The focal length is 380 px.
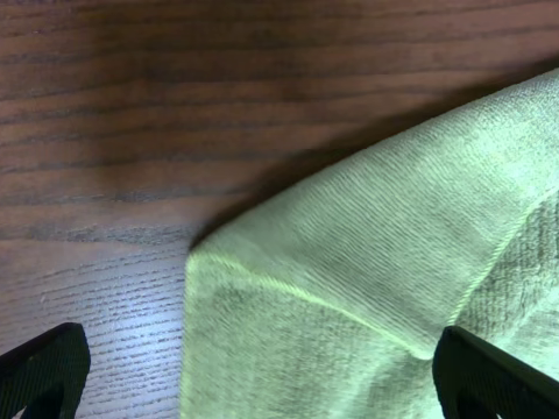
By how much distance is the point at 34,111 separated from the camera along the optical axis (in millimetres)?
145

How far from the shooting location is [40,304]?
0.517 ft

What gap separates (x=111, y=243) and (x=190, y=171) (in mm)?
47

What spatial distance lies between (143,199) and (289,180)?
0.211 feet

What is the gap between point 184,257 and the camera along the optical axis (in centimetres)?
16.7

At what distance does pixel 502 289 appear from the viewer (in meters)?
0.20

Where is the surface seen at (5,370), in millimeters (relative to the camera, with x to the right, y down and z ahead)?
(-50, 29, 65)

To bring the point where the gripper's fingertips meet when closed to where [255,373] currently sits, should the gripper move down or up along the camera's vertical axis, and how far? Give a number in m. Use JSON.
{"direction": "down", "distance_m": 0.046}

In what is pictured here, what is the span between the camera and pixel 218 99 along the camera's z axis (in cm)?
15.9

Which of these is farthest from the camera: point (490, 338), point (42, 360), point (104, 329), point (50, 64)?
point (490, 338)

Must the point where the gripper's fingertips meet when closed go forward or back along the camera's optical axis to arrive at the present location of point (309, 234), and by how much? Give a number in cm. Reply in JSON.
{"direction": "forward", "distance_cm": 7.8}

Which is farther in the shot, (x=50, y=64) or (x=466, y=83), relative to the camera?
(x=466, y=83)

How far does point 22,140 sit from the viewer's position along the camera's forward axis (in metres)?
0.14

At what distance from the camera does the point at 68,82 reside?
0.477ft

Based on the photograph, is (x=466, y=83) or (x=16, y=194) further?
(x=466, y=83)

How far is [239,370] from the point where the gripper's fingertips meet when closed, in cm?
9.9

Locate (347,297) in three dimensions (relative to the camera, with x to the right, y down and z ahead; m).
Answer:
(0.032, 0.042, 0.184)

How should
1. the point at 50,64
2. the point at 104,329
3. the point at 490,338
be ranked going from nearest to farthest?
the point at 50,64 < the point at 104,329 < the point at 490,338

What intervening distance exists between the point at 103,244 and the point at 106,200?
0.77 inches

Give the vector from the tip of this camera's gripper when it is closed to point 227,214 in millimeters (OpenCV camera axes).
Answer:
(-17, -32, 73)

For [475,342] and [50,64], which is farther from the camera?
[50,64]

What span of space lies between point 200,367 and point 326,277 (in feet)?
0.24

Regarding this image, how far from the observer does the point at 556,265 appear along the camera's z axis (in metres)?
0.20

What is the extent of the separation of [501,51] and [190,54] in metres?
0.14

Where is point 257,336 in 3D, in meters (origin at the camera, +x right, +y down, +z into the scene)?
(-0.011, 0.061, 0.182)

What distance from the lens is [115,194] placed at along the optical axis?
0.16 metres
